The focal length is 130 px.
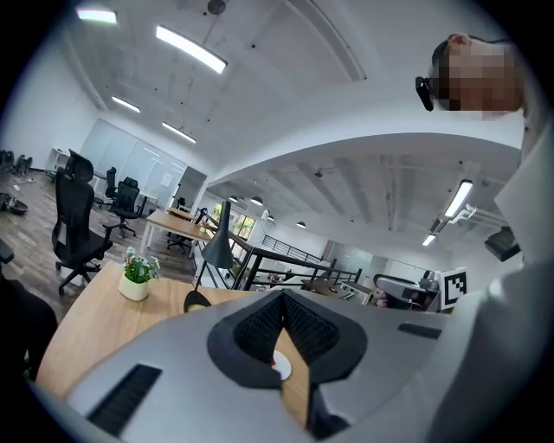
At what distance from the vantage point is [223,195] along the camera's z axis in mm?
6283

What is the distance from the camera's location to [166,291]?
0.468 metres

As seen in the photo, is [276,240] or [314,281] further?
[276,240]

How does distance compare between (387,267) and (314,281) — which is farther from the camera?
(387,267)

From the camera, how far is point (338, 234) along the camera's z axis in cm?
596.4

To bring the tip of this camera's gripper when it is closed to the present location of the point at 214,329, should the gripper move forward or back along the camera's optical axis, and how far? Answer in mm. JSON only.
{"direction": "back", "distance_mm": 61}

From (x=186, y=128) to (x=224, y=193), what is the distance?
135.93 inches

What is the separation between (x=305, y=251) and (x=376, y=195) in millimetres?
4265

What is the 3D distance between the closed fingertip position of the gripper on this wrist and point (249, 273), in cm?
144.1

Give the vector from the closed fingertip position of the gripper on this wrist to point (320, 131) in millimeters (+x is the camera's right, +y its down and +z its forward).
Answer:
(454, -1049, 1093)

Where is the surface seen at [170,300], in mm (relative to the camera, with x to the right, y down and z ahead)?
(-477, 348, 432)

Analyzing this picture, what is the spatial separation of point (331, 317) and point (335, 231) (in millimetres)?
6625

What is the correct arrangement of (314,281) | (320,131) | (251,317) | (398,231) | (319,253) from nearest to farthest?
(251,317) → (320,131) → (314,281) → (398,231) → (319,253)

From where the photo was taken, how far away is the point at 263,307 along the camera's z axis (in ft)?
0.249

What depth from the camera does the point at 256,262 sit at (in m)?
1.419

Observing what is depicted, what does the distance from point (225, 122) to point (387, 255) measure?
7.598 meters

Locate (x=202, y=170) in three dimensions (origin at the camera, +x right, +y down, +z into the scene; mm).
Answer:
(-2880, -2001, 4416)

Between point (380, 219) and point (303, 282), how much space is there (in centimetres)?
447.2

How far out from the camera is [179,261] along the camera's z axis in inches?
83.13

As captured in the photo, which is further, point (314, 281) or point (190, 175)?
point (190, 175)

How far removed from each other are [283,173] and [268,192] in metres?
1.885

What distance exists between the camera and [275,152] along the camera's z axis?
1.703 metres

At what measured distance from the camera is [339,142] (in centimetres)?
94.8

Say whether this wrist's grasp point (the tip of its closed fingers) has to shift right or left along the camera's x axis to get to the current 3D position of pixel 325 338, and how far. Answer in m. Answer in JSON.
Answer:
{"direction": "right", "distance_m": 0.018}

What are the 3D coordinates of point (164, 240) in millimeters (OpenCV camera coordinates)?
(-2790, 425, 2584)

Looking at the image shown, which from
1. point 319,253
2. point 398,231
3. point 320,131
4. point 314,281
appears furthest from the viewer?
point 319,253

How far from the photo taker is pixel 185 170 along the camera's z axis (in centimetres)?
414.6
